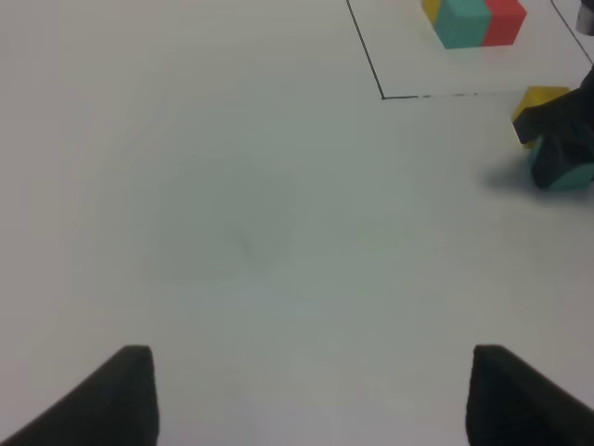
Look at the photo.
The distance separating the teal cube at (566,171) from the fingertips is 37.9 centimetres.
